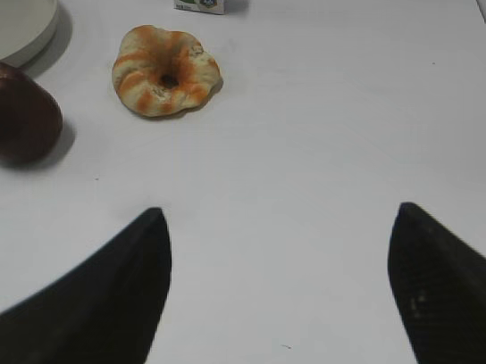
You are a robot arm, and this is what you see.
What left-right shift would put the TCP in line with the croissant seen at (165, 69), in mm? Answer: Left: 107 millimetres.
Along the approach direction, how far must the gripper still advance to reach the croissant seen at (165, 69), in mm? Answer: 317 millimetres.
